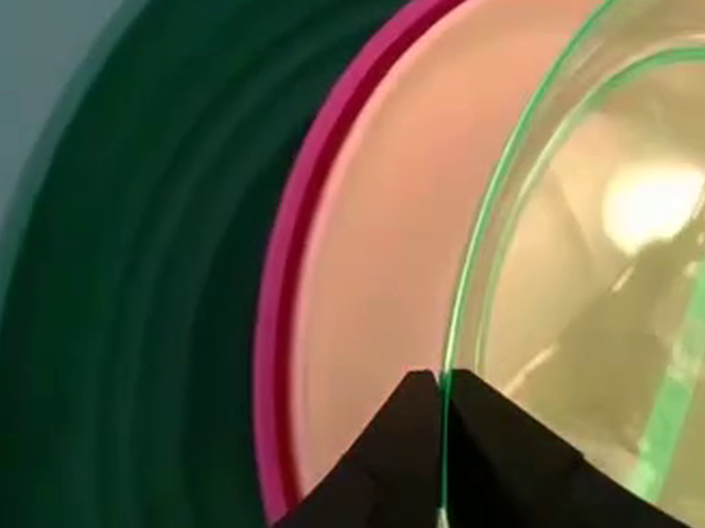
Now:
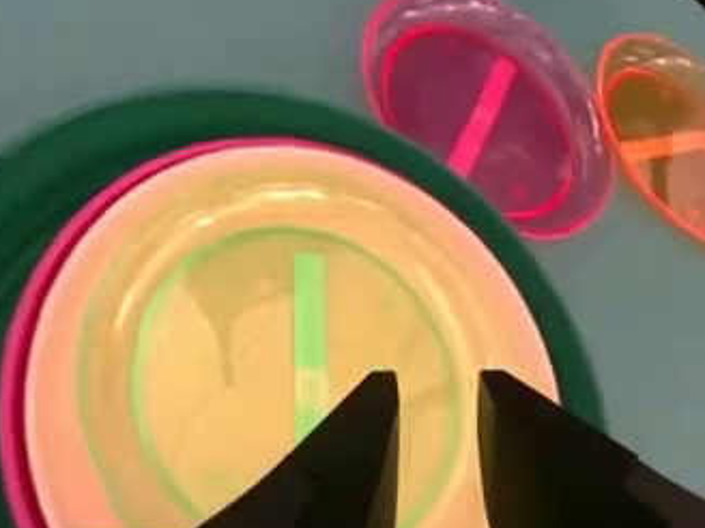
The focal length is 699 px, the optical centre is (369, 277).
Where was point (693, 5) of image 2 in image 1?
out of view
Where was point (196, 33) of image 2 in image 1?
out of view
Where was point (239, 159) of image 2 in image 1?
out of view
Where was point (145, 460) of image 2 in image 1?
hidden
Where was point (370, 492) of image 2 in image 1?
on the gripper
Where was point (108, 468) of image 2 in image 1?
hidden
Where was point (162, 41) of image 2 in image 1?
out of view
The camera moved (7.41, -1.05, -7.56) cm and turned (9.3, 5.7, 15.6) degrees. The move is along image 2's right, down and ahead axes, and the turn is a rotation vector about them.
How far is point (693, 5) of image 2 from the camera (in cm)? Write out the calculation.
Match in image 1: out of view, so can't triangulate
Estimated depth ≈ 50.8 cm
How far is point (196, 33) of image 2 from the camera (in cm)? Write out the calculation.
Match in image 1: out of view, so can't triangulate
Estimated depth ≈ 30.0 cm
